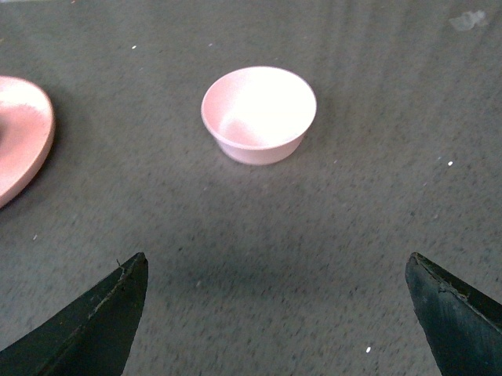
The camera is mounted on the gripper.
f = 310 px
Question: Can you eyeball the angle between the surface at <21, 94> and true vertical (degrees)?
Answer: 52 degrees.

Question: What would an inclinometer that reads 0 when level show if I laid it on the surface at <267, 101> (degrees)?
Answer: 63 degrees.

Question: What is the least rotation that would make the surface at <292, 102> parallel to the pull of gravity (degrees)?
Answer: 24 degrees.

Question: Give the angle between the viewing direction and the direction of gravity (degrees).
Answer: 35 degrees.

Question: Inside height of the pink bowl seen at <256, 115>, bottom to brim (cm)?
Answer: 4.8 cm.

